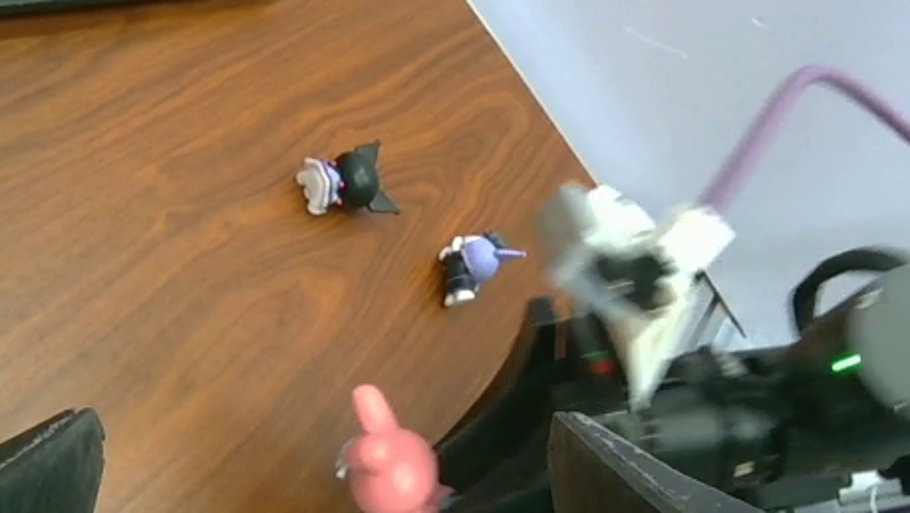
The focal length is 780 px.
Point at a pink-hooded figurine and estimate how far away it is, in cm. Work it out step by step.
Position in the image: (386, 464)
Edges: (350, 492), (415, 434)
Size in pixels = sqrt((415 - 350)^2 + (492 - 434)^2) = 87 px
Actual size ≈ 3.8 cm
Depth = focal length * actual size / size in pixels = 780 * 3.8 / 87 = 34.1 cm
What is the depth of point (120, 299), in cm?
39.0
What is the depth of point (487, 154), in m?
0.63
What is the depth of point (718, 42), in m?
0.66
